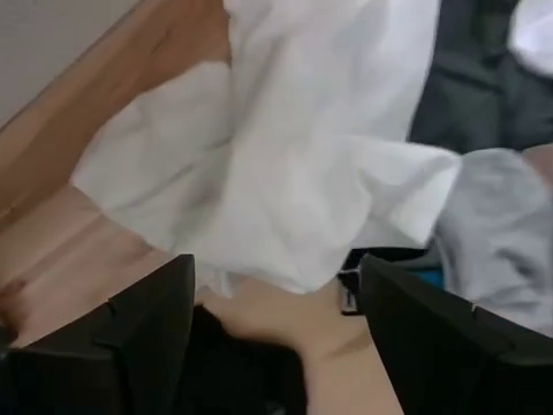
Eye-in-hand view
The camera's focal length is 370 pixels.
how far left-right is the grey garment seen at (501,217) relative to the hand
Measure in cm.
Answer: 15.0 to the right
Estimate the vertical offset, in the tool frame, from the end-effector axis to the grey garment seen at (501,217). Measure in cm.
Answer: 2.6 down
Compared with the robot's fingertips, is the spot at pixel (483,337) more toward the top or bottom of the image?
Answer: bottom
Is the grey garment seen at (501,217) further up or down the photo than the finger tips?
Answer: up
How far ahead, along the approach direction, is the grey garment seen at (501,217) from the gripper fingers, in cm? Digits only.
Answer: 11.8
